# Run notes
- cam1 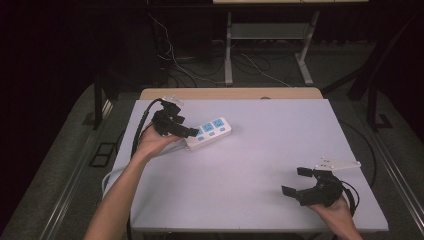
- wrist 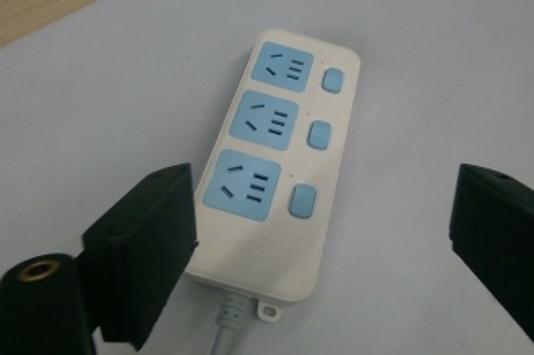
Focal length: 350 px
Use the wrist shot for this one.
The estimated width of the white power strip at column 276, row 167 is 71 mm.
